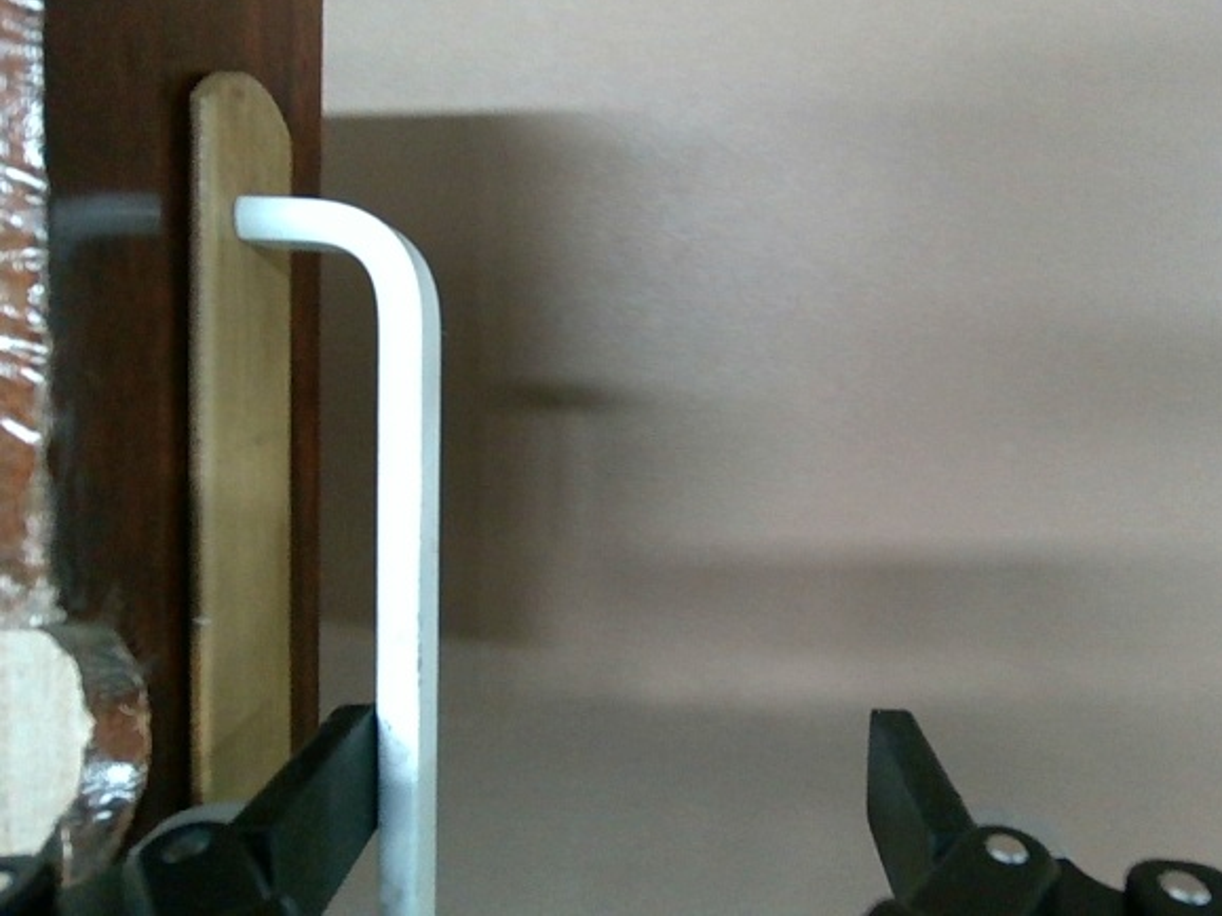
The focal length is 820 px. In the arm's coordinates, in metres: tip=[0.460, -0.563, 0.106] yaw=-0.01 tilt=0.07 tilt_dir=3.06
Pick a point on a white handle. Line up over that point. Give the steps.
White handle: pixel (311, 224)
Where the gripper would land: (674, 571)
Error right in the image ~ -0.052 m
Error up in the image ~ 0.098 m
Image right, in the arm's axes = (cos(yaw), sin(yaw)) = (cos(-0.01), sin(-0.01)) = (1.000, -0.010)
Image up, in the arm's axes = (-sin(yaw), cos(yaw)) = (0.010, 1.000)
Move = error right * image right + error up * image up = -0.052 * (1.000, -0.010) + 0.098 * (0.010, 1.000) = (-0.051, 0.099) m
Goal = tip + move = (0.460, -0.563) + (-0.051, 0.099) = (0.409, -0.464) m
Length of the move = sqrt((-0.051)**2 + 0.099**2) = 0.111 m
Lined up to begin with (within 0.02 m)? 0.111 >= 0.02, so no
